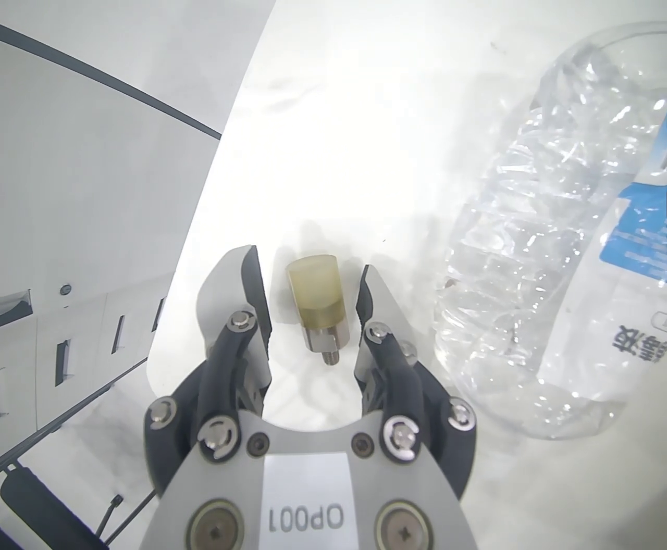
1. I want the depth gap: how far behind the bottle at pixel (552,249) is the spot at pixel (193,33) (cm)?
61.2
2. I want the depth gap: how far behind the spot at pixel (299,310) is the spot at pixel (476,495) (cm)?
3.1
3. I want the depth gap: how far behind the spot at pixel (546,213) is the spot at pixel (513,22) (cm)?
2.1
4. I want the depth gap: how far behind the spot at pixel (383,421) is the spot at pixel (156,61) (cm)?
66.6
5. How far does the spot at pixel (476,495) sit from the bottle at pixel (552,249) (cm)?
17.6
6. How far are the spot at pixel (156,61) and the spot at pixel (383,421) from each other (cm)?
109.8
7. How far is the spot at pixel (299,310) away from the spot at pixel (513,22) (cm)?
16.9
